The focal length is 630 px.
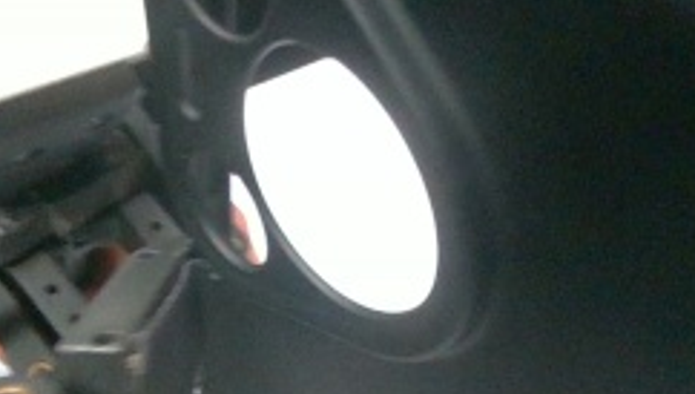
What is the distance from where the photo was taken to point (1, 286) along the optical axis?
0.15m

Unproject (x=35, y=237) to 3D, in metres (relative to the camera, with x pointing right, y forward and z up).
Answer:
(-0.084, 0.162, -0.011)

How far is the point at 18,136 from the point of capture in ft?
0.49

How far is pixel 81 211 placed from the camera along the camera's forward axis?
166 mm

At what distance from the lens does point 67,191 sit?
0.17 m

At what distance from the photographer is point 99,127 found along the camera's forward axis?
0.560ft

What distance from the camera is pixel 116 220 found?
17.2 cm

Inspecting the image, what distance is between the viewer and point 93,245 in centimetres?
17.3

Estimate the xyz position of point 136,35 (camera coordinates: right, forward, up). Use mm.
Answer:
(-45, 132, 34)

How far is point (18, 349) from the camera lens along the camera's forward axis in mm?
144

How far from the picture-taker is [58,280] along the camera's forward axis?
16.2 cm
